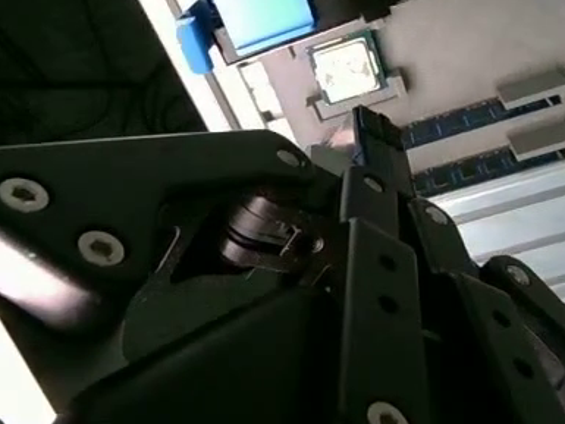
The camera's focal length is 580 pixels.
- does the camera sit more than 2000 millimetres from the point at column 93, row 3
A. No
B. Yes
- A
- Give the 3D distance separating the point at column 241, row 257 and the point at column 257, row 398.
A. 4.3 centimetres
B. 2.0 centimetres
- A
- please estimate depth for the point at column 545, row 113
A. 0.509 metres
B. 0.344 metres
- B
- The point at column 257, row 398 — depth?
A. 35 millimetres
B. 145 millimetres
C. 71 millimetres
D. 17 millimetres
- C
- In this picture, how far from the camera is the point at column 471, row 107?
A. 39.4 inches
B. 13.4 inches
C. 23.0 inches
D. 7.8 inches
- B
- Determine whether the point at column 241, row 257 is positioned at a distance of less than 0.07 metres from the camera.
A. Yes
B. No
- B
